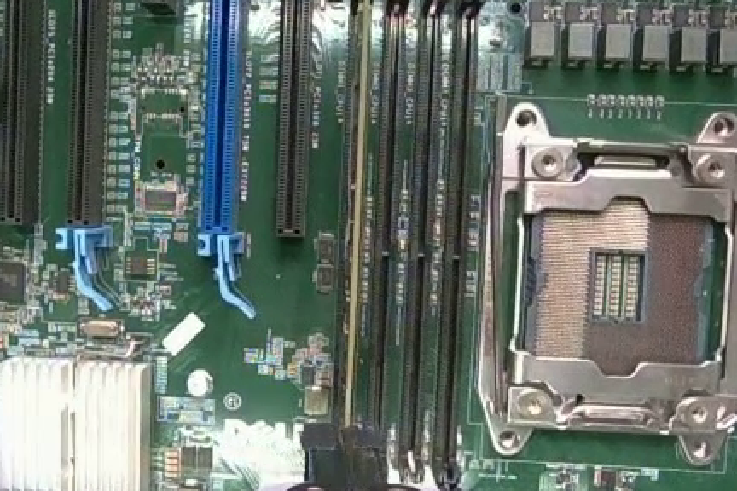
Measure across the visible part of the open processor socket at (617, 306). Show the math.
Physical size ≈ 8.2 cm
Opposite edges: (611, 429), (626, 141)
Size in the image = √((626 − 611)² + (429 − 141)²) = 288 px
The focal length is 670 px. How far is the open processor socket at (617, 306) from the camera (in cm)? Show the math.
Distance = focal length × physical size ÷ size in the image = 670 × 8.2 ÷ 288 = 19.1 cm
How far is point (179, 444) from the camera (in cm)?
20.1
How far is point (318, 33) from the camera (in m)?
0.195
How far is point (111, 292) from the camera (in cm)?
20.2
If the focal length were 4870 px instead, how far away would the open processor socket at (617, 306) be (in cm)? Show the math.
Distance = focal length × physical size ÷ size in the image = 4870 × 8.2 ÷ 288 = 138.7 cm
